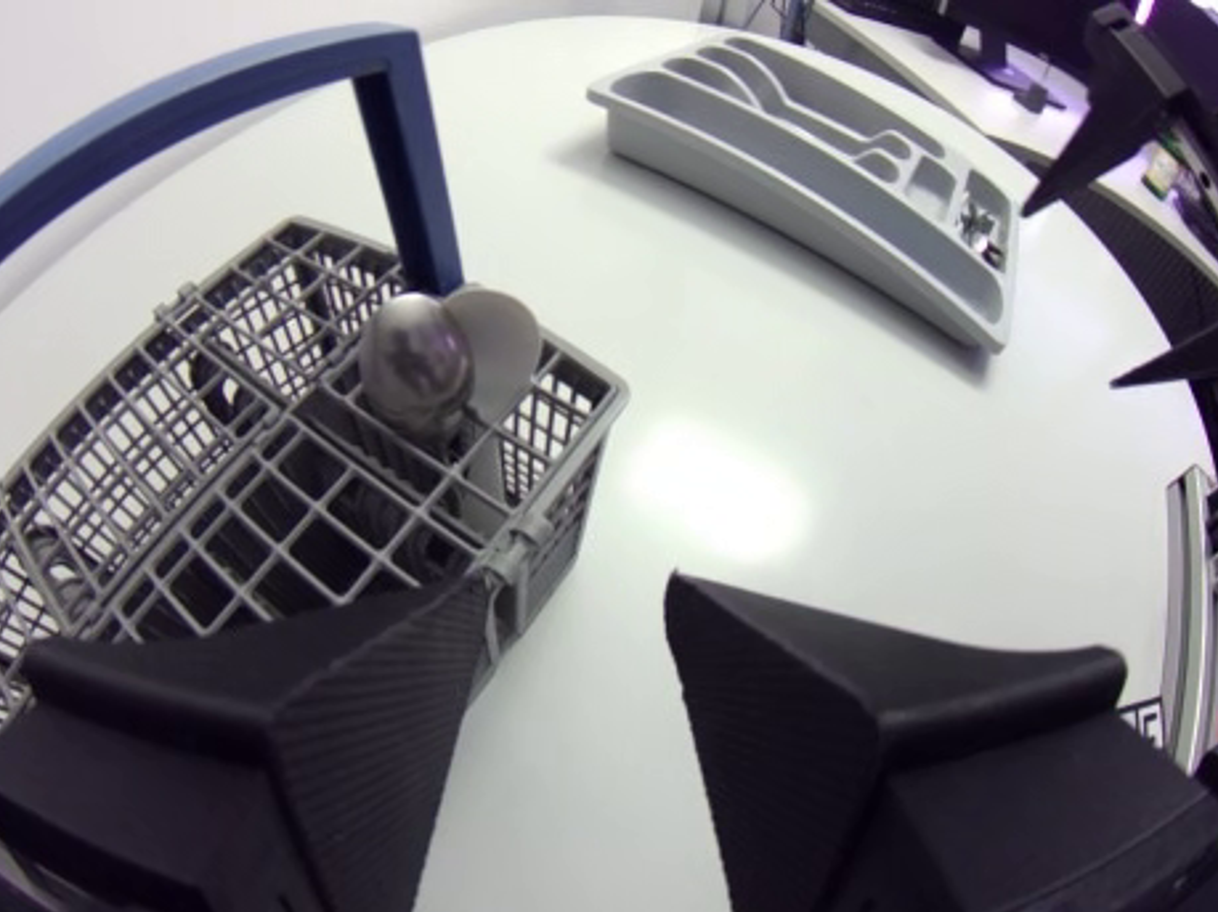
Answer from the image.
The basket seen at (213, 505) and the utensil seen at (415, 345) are 7.0cm apart.
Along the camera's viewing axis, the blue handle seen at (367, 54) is 9.9cm out.
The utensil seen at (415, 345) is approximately 2.8cm in width.
